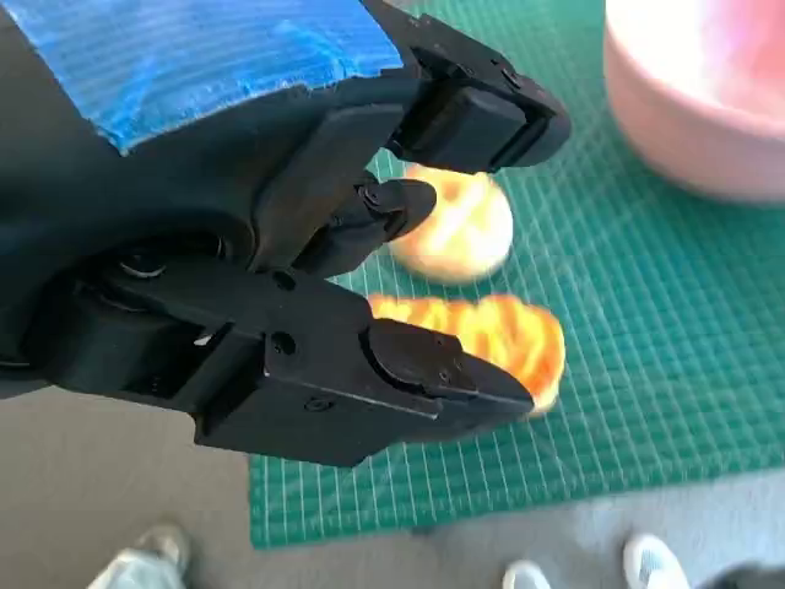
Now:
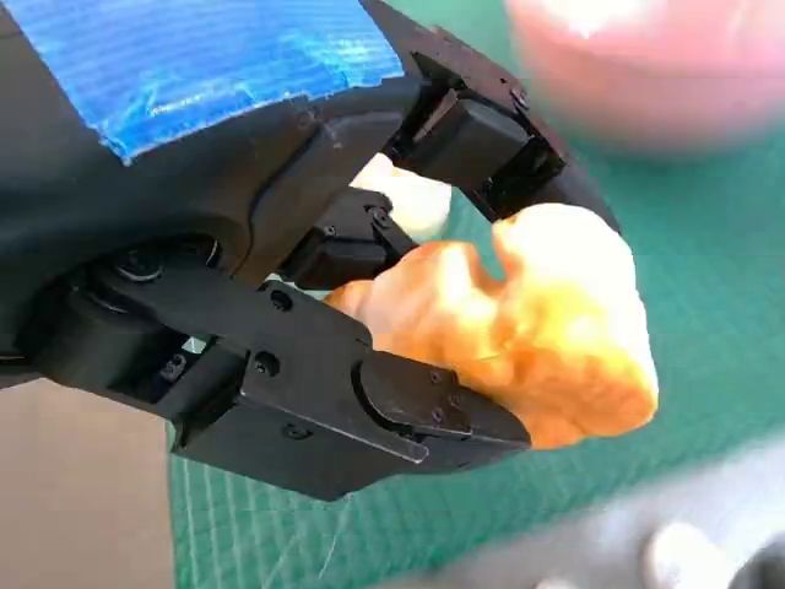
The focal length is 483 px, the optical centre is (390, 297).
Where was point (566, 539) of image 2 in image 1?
[563, 530]
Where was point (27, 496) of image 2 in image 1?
[140, 410]
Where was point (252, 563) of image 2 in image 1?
[314, 499]
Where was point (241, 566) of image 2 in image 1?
[305, 499]
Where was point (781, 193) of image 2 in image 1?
out of view
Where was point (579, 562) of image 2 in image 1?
[570, 549]
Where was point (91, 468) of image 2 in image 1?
hidden
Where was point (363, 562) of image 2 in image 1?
[402, 515]
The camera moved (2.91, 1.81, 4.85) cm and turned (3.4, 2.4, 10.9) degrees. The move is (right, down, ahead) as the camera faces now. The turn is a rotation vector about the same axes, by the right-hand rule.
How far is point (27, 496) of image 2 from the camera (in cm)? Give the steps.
Match in image 1: (140, 410)
Lens distortion: small
Without the rotation = (140, 410) rotated by (-3.4, -2.4, -10.9) degrees = (139, 493)
Parallax in x = 139 - 27 = 112 px
Pixels from centre = 139 - 390 = -251 px
Depth = (focal length · move right - pixels from centre · move ahead) / parallax = (483 · 2.91 - (-251) · 4.85) / 112 = (1405.53 - (-1217.35)) / 112 = 2622.88 / 112 = 23.4 cm
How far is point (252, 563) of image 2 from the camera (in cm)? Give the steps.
Match in image 1: (314, 499)
Lens distortion: small
Without the rotation = (314, 499) rotated by (-3.4, -2.4, -10.9) degrees = (335, 548)
Parallax in x = 335 - 252 = 83 px
Pixels from centre = 335 - 390 = -55 px
Depth = (focal length · move right - pixels from centre · move ahead) / parallax = (483 · 2.91 - (-55) · 4.85) / 83 = (1405.53 - (-266.75)) / 83 = 1672.28 / 83 = 20.1 cm
